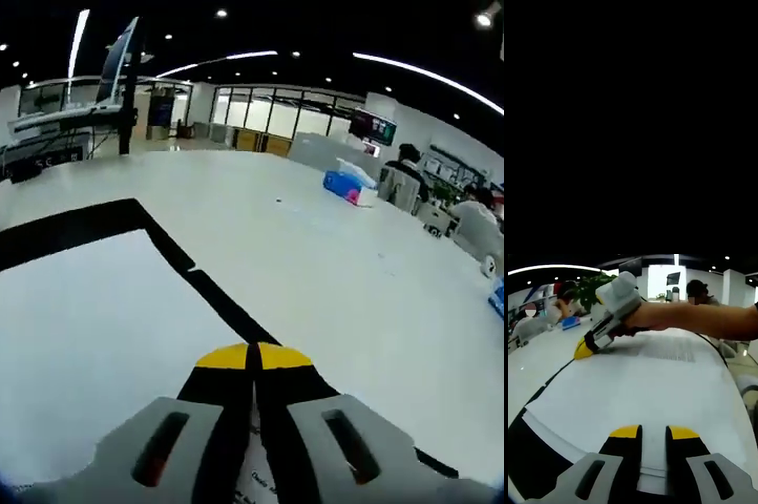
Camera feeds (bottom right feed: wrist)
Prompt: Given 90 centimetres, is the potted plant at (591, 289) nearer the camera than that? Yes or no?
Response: yes

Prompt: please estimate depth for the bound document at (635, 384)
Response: 18 centimetres

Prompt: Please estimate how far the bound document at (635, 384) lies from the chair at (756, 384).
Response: 41 centimetres

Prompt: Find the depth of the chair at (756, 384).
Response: 25 centimetres

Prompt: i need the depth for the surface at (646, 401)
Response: 15 centimetres

